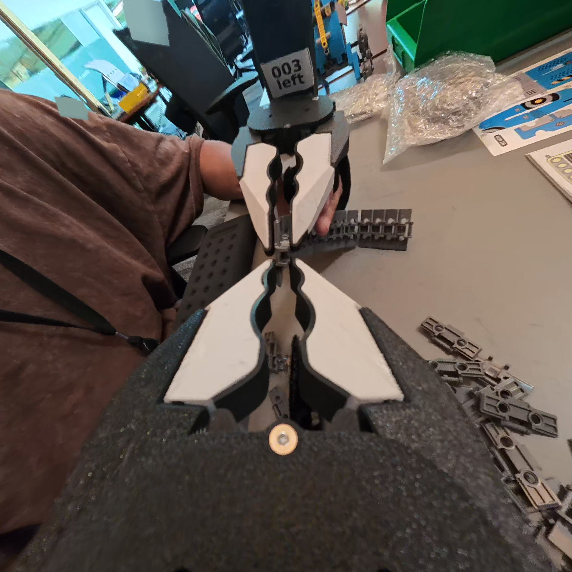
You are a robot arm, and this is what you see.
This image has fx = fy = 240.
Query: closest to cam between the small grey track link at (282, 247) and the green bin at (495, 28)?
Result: small grey track link
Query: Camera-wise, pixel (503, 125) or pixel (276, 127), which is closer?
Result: pixel (276, 127)
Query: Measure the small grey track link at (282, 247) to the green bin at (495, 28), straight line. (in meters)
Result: 0.396
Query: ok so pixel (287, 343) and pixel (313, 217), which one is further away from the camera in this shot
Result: pixel (287, 343)
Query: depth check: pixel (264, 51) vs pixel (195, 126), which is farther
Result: pixel (195, 126)
